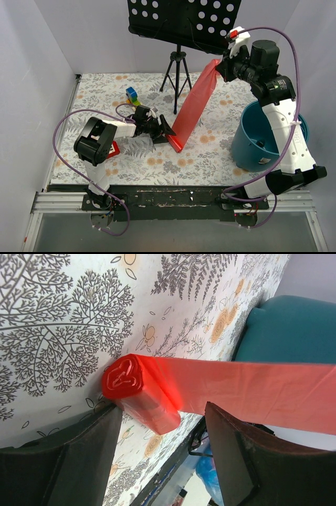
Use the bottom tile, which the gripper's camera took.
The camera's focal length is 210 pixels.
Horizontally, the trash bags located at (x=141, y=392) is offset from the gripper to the left.
